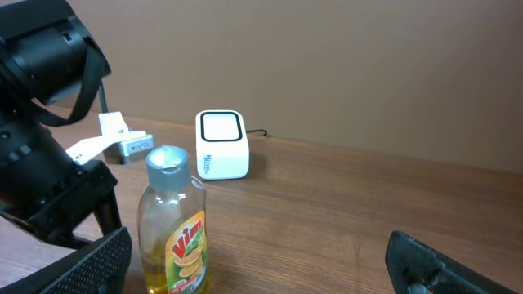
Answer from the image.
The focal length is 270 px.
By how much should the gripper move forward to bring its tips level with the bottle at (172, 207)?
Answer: Around 89 millimeters to go.
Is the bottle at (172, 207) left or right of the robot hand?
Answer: For the bottle at (172, 207), it's left.
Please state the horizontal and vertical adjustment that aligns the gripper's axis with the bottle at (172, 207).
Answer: You'd move 66 millimeters left and 54 millimeters down.
